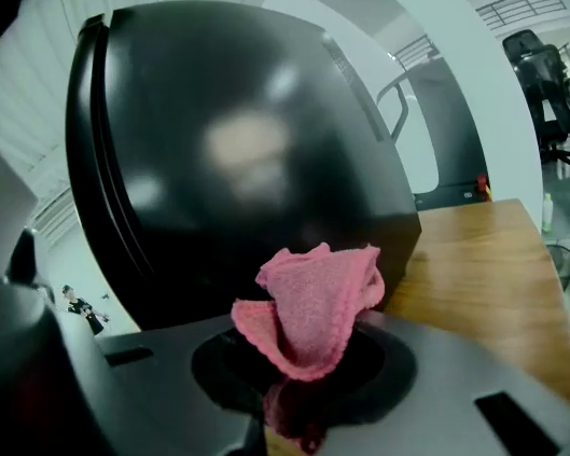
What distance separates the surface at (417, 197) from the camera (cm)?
Roughly 100.2 centimetres
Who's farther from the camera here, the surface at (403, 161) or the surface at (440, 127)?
The surface at (403, 161)
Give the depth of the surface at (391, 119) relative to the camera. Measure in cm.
Roughly 87.8 centimetres
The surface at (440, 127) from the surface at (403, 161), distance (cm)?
Roughly 36.4 centimetres
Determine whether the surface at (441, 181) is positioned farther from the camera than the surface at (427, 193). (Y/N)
N
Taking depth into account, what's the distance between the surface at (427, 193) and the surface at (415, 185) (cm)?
Roughly 10.8 centimetres
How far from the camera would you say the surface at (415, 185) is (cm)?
Roughly 97.4 centimetres
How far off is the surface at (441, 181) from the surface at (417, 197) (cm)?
Roughly 24.2 centimetres
